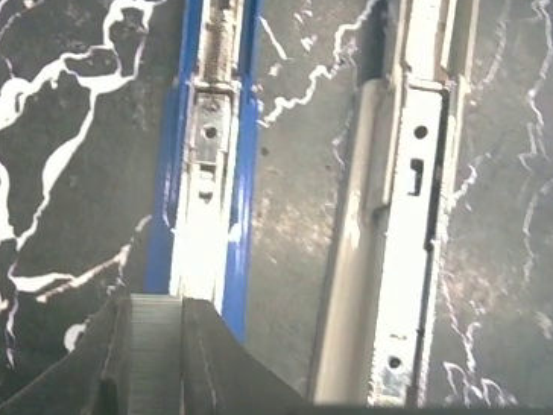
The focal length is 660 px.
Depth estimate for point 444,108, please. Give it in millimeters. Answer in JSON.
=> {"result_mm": 217}
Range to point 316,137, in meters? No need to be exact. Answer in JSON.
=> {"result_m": 0.24}
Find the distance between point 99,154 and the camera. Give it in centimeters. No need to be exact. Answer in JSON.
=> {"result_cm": 23}
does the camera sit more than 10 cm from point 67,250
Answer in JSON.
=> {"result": true}
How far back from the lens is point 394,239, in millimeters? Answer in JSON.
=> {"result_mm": 206}
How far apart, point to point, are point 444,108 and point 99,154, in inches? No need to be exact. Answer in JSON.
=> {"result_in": 5}
